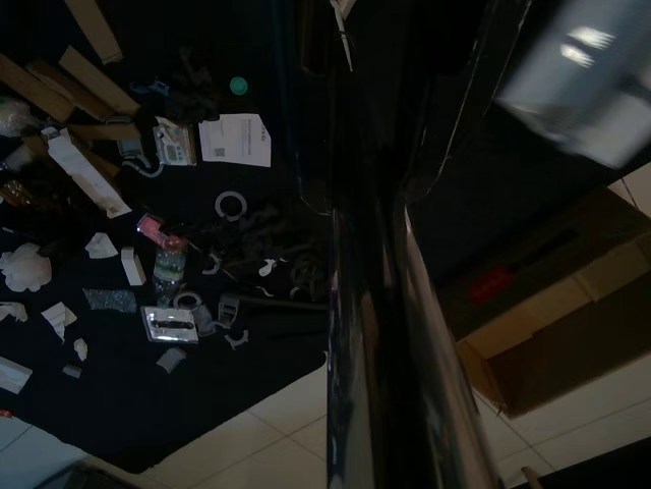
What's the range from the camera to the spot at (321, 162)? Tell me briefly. The camera is separated from the spot at (321, 162) by 8.6 centimeters.
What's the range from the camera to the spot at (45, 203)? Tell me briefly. The camera is separated from the spot at (45, 203) by 74.4 centimeters.
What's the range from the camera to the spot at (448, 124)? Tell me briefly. The camera is separated from the spot at (448, 124) by 7.6 centimeters.
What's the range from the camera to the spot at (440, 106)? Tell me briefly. The camera is separated from the spot at (440, 106) by 7.1 centimeters.
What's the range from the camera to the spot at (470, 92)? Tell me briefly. The camera is separated from the spot at (470, 92) by 6.8 centimeters.
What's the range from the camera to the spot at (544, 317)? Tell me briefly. The camera is separated from the spot at (544, 317) by 96.6 centimeters.
